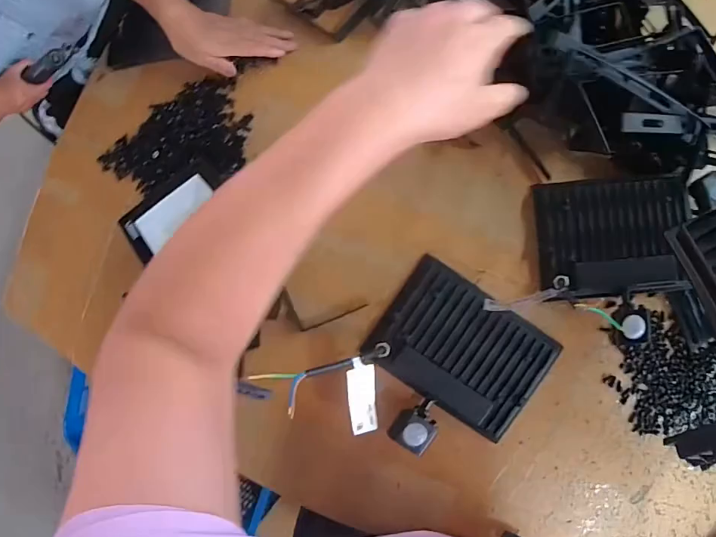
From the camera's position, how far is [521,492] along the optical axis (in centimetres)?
47.3

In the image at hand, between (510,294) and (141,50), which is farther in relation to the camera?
(141,50)

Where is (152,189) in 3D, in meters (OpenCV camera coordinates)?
(-0.270, -0.101, 0.562)

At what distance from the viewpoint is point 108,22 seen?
0.685m

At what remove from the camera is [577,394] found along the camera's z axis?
0.468 meters

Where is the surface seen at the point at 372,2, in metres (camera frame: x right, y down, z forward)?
(0.014, -0.323, 0.501)

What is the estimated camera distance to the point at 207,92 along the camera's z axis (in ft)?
1.807

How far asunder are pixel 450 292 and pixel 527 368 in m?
0.118

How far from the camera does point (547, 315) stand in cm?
47.6

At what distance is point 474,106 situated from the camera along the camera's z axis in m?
0.283

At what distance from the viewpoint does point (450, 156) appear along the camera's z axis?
0.502 meters

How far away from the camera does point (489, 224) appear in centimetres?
49.7

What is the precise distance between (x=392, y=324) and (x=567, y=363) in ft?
0.658

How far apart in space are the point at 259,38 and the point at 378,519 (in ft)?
1.975

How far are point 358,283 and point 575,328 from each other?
0.247 metres

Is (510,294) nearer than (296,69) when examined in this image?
Yes

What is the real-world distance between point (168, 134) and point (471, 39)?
0.412 meters

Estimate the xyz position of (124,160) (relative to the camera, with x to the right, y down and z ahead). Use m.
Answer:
(-0.318, -0.143, 0.563)

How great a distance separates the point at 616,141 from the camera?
1.581 ft

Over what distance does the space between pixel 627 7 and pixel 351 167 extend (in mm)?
434
